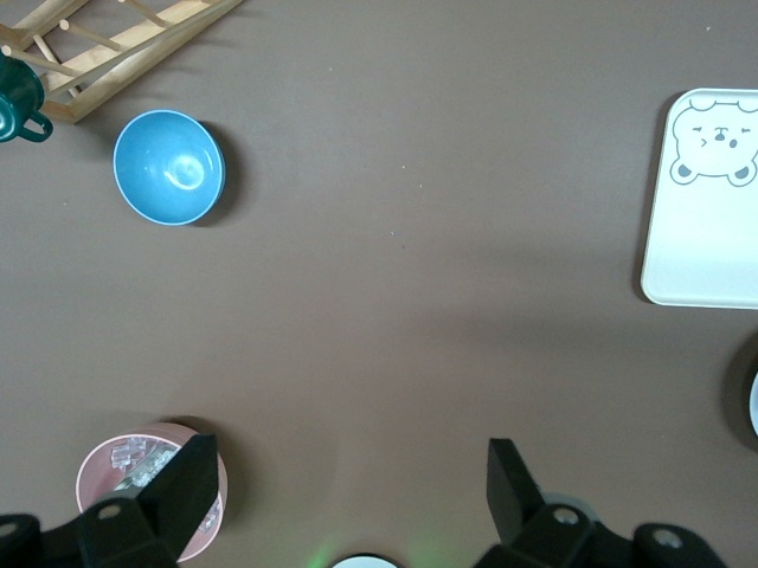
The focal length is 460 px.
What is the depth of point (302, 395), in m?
0.662
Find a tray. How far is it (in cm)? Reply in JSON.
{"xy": [701, 253], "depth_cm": 59.0}
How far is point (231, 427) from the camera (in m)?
0.678
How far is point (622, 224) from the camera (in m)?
0.591
